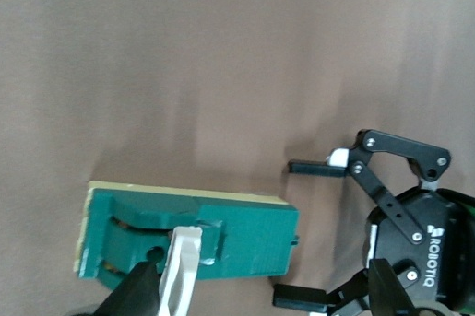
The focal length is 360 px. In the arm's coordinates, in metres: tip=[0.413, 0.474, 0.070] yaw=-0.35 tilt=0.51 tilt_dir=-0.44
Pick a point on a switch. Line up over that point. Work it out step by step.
Switch: at (241, 231)
Spot straight below the gripper: (230, 231)
Offset right in the picture ≈ 0.006 m
Offset up in the picture ≈ -0.003 m
Picture right, in the arm's axes = (cos(yaw), sin(yaw)) = (cos(-0.35), sin(-0.35)) = (0.939, -0.343)
Picture up, in the arm's axes = (-sin(yaw), cos(yaw)) = (0.343, 0.939)
Move = offset right × picture right + offset up × picture up = 0.006 × (0.939, -0.343) + (-0.003) × (0.343, 0.939) = (0.005, -0.005) m
Target = tip + move = (0.413, 0.474) + (0.005, -0.005) = (0.418, 0.469) m
Distance to move = √(0.005² + (-0.005)²) = 0.007 m
Lined up already (within 0.02 m)? 0.007 < 0.02, so yes
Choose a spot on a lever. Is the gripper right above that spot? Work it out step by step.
Lever: at (180, 275)
Spot straight below the gripper: (230, 231)
Offset right in the picture ≈ -0.038 m
Offset up in the picture ≈ 0.004 m
Picture right, in the arm's axes = (cos(yaw), sin(yaw)) = (cos(-0.35), sin(-0.35)) = (0.939, -0.343)
Picture up, in the arm's axes = (-sin(yaw), cos(yaw)) = (0.343, 0.939)
Move = offset right × picture right + offset up × picture up = -0.038 × (0.939, -0.343) + 0.004 × (0.343, 0.939) = (-0.034, 0.017) m
Target = tip + move = (0.413, 0.474) + (-0.034, 0.017) = (0.379, 0.491) m
Distance to move = √((-0.034)² + 0.017²) = 0.038 m
Lined up (within 0.02 m)? 0.038 ≥ 0.02, so no
